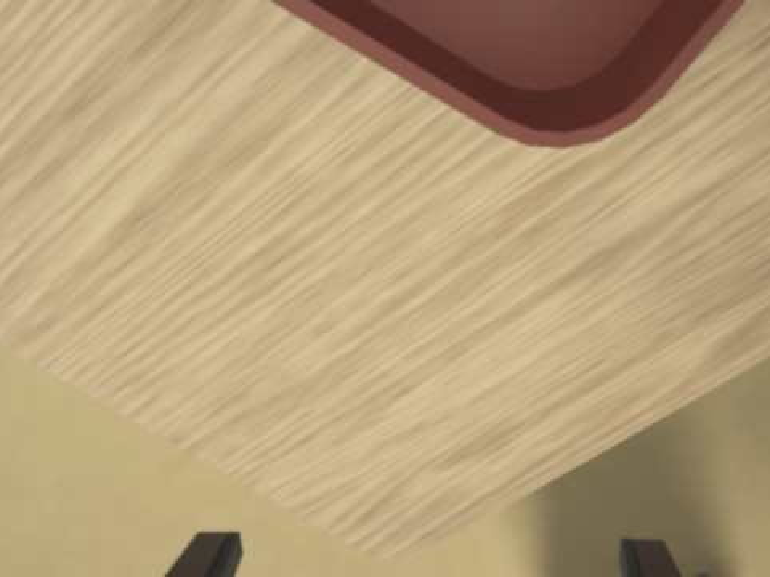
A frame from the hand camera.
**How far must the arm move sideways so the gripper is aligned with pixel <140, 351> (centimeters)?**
17.3 centimeters to the left

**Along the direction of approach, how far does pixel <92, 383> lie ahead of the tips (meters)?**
around 0.249 meters

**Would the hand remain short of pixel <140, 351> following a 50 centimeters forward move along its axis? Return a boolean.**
false

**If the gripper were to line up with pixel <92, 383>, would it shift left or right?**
left

